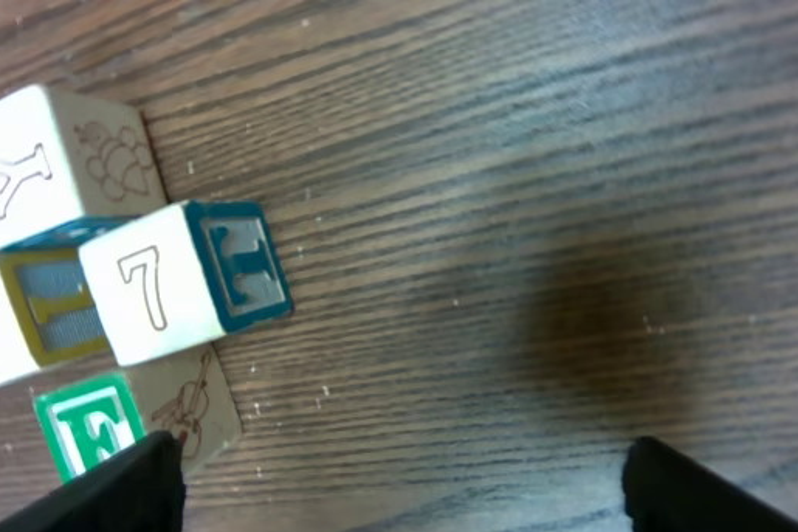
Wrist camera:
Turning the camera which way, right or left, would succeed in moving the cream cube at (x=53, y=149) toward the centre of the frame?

left

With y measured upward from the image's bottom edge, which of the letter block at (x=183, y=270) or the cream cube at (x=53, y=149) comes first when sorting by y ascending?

the letter block

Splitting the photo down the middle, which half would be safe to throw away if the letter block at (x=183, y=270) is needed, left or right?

right

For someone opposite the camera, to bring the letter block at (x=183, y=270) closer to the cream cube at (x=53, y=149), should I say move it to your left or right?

right

